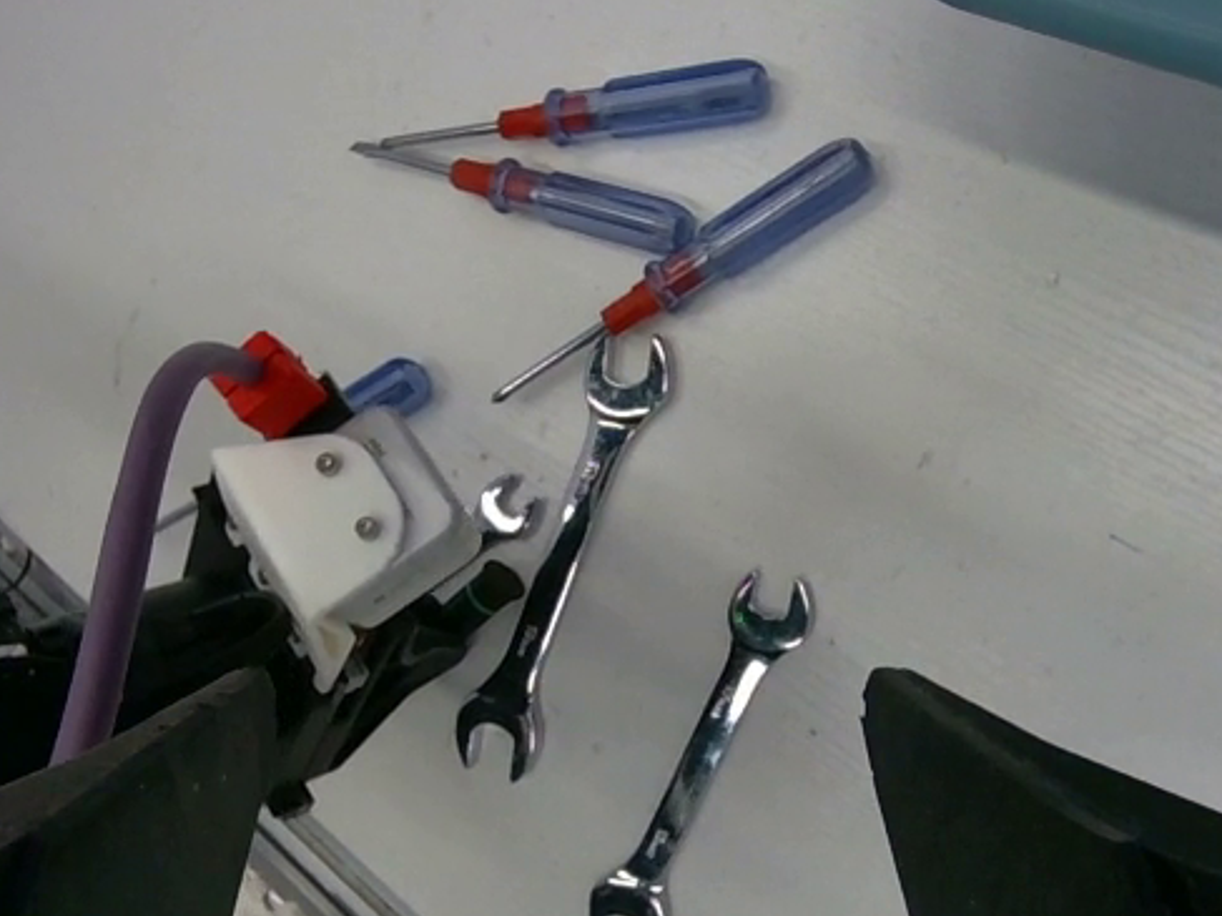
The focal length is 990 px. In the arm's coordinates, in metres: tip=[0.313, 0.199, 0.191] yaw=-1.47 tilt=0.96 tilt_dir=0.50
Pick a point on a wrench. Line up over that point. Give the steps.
Wrench: pixel (628, 894)
Spot straight below the gripper: (864, 614)
Error right in the image ≈ -0.087 m
Error up in the image ≈ -0.106 m
Image right, in the arm's axes = (cos(yaw), sin(yaw)) = (cos(-1.47), sin(-1.47)) = (0.101, -0.995)
Image up, in the arm's axes = (-sin(yaw), cos(yaw)) = (0.995, 0.101)
Move = error right · image right + error up · image up = -0.087 · (0.101, -0.995) + (-0.106) · (0.995, 0.101) = (-0.114, 0.076) m
Goal = tip + move = (0.313, 0.199) + (-0.114, 0.076) = (0.199, 0.275) m
Distance to move = √((-0.114)² + 0.076²) = 0.137 m
Already lined up (within 0.02 m)? 0.137 ≥ 0.02, so no
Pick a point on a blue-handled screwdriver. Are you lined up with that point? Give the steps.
Blue-handled screwdriver: pixel (834, 174)
Spot straight below the gripper: (864, 614)
Error right in the image ≈ -0.004 m
Error up in the image ≈ 0.141 m
Image right, in the arm's axes = (cos(yaw), sin(yaw)) = (cos(-1.47), sin(-1.47)) = (0.101, -0.995)
Image up, in the arm's axes = (-sin(yaw), cos(yaw)) = (0.995, 0.101)
Move = error right · image right + error up · image up = -0.004 · (0.101, -0.995) + 0.141 · (0.995, 0.101) = (0.140, 0.018) m
Goal = tip + move = (0.313, 0.199) + (0.140, 0.018) = (0.453, 0.217) m
Distance to move = √(0.140² + 0.018²) = 0.141 m
Lined up (within 0.02 m)? 0.141 ≥ 0.02, so no
